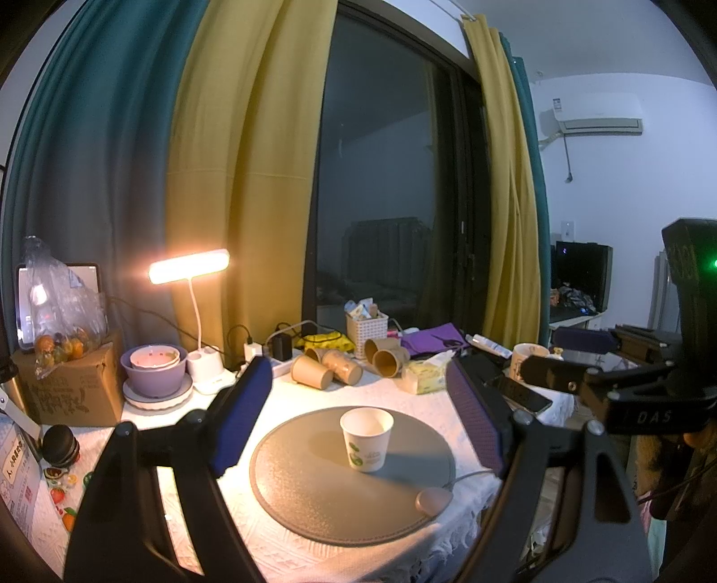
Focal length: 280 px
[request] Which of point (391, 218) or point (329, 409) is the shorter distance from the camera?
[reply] Point (329, 409).
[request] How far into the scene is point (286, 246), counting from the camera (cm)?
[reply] The depth is 66.8 cm.
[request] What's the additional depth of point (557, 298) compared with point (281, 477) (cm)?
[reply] Point (557, 298) sits 109.6 cm further back.
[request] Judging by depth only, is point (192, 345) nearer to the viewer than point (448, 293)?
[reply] yes
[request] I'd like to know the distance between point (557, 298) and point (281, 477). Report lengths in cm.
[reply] It's about 177.2 cm.
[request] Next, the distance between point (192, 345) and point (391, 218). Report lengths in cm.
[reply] They're about 82.9 cm apart.
